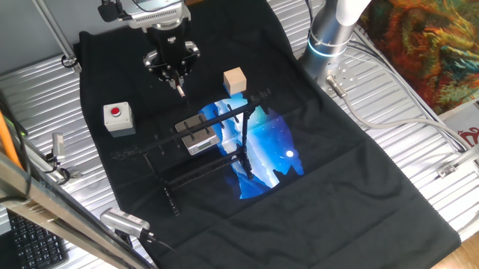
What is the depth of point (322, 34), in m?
1.024
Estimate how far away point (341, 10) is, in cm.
91.2
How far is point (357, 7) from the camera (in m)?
0.916
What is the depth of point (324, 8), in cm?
97.0
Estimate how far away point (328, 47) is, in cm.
105.1
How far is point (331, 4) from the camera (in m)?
0.925
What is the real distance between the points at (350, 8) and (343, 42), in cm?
14.5
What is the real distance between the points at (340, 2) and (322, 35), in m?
0.142
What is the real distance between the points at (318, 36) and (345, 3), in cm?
16.5
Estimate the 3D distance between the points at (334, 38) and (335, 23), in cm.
5.7
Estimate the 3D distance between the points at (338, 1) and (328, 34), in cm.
12.8
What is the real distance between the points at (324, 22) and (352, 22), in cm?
7.8
